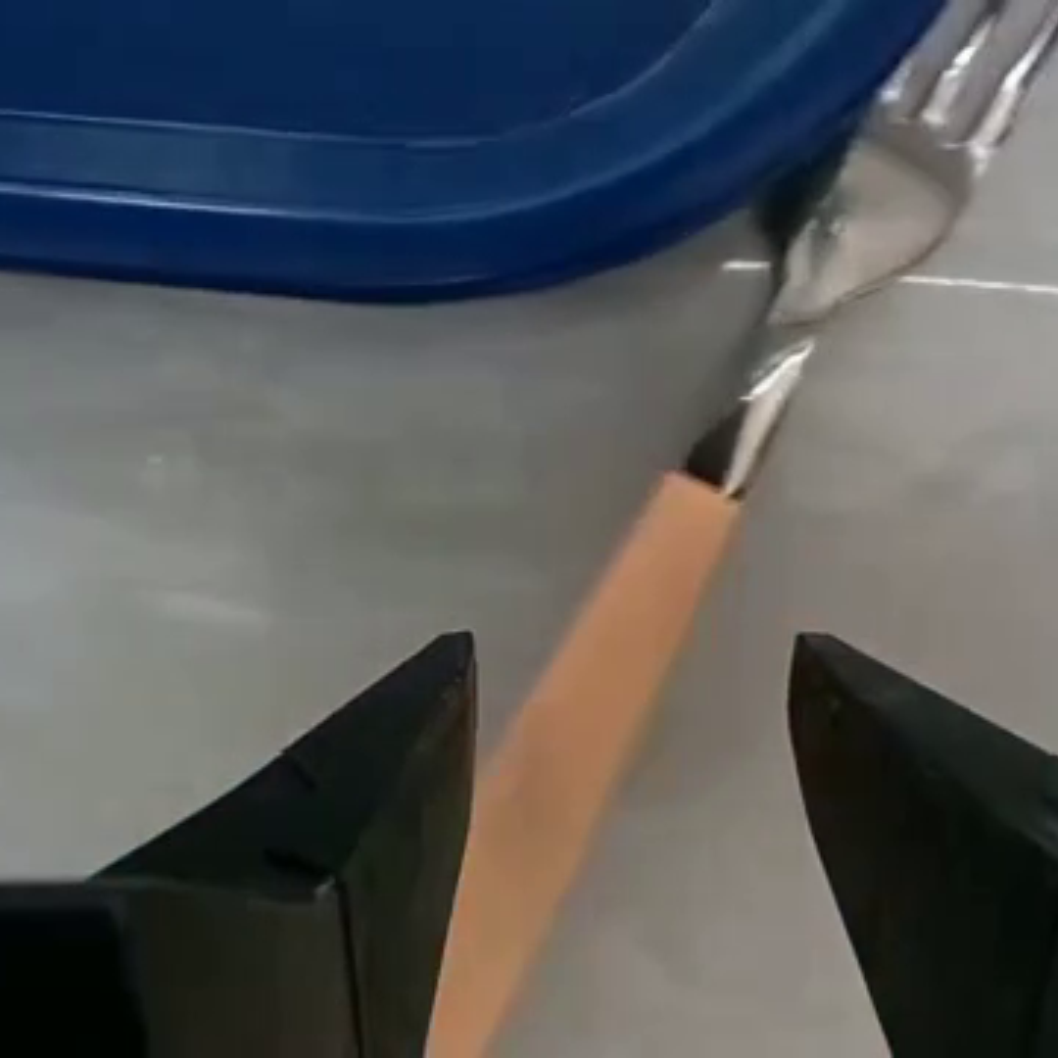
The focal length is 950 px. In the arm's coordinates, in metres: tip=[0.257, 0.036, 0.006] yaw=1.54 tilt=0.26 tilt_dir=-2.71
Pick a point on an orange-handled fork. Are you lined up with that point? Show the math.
Orange-handled fork: pixel (630, 636)
Spot straight below the gripper: (660, 661)
Gap right in the image ≈ -0.004 m
Gap up in the image ≈ 0.003 m
Image right, in the arm's axes = (cos(yaw), sin(yaw)) = (cos(1.54), sin(1.54)) = (0.031, 1.000)
Image up, in the arm's axes = (-sin(yaw), cos(yaw)) = (-1.000, 0.031)
Move = gap right × image right + gap up × image up = -0.004 × (0.031, 1.000) + 0.003 × (-1.000, 0.031) = (-0.003, -0.004) m
Goal = tip + move = (0.257, 0.036) + (-0.003, -0.004) = (0.254, 0.032) m
Distance to move = √((-0.003)² + (-0.004)²) = 0.005 m
Lined up (within 0.02 m)? 0.005 < 0.02, so yes
